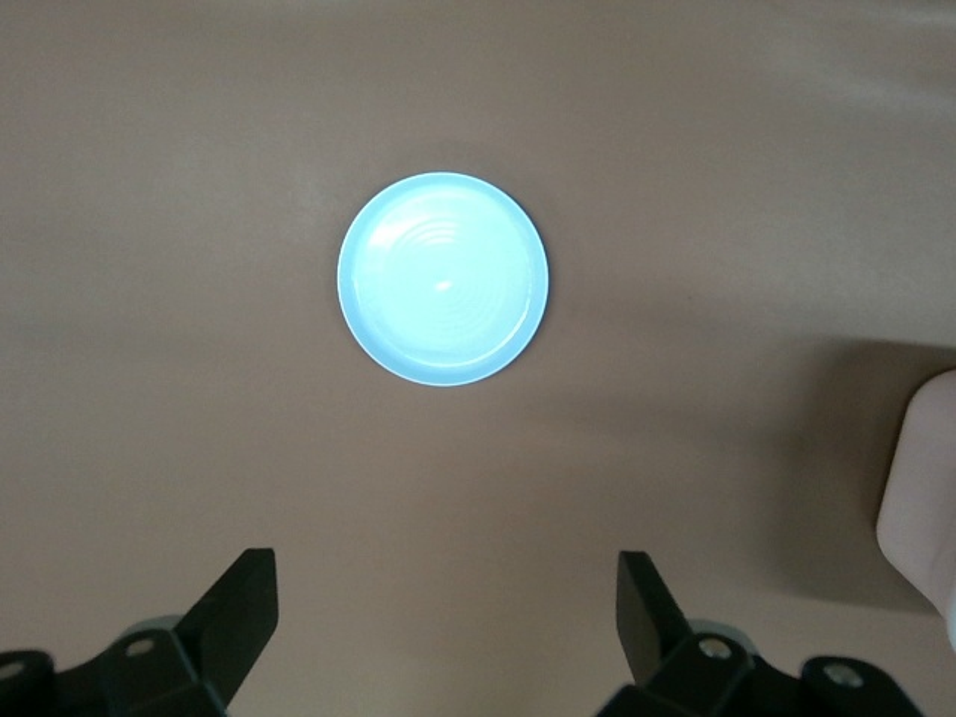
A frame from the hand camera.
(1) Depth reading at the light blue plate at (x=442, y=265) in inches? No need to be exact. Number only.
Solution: 20
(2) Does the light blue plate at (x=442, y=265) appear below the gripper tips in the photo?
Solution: no
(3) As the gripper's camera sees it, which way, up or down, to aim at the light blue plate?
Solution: up
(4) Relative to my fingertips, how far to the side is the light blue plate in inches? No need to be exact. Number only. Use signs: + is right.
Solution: -1
